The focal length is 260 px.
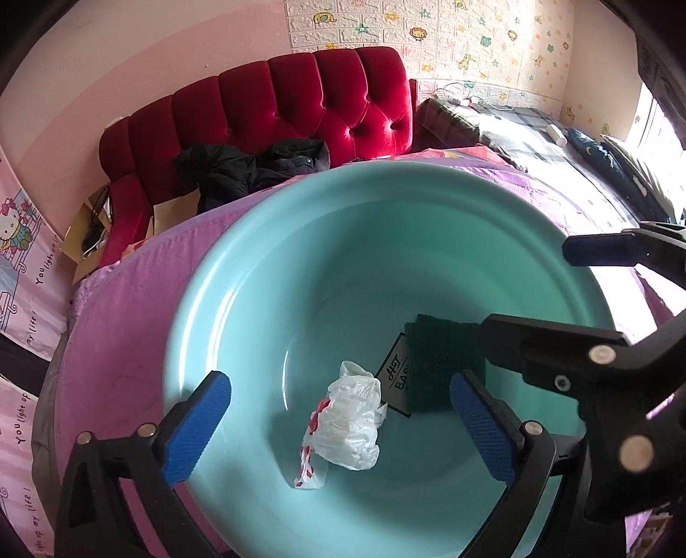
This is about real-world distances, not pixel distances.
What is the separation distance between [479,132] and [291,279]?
3.460 feet

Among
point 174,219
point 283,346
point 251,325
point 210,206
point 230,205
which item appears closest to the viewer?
point 251,325

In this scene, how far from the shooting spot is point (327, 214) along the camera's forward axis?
18.8 cm

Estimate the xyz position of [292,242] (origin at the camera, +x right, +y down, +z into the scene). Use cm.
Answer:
(-3.3, -3.9, 18.3)

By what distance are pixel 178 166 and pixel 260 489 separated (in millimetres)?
952

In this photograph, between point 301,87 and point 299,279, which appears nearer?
point 299,279

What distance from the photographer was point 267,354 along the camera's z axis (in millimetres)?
177

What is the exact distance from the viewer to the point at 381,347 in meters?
0.204

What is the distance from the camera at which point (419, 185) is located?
181 millimetres

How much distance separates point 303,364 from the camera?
194 mm

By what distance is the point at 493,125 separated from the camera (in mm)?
827

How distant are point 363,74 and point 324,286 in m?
0.974

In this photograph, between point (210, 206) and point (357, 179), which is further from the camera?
point (210, 206)

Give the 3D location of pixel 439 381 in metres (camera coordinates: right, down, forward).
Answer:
(0.075, 0.062, 0.178)

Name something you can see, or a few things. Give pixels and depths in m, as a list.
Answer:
- crumpled plastic bag (345, 423): 0.133 m
- teal basin (206, 301): 0.137 m

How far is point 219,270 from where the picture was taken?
146 mm

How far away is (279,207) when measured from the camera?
0.553ft

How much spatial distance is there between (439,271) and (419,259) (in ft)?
0.070
